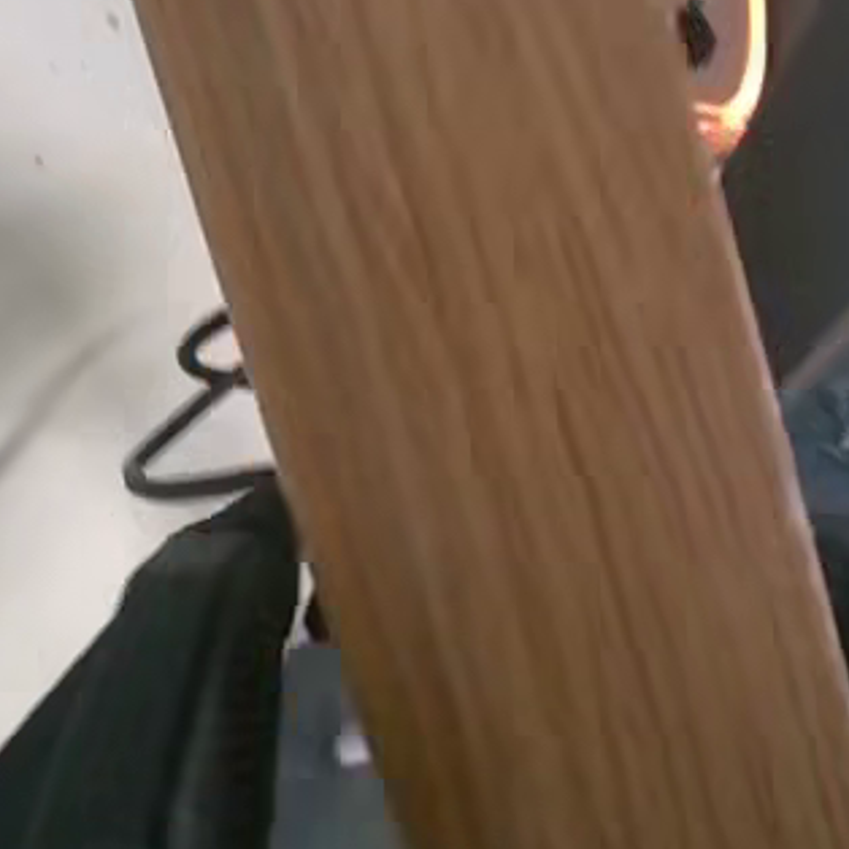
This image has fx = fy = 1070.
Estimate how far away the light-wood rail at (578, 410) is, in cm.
7.6
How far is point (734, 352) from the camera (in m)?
0.075
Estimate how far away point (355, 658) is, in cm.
7.8
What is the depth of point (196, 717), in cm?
7.3
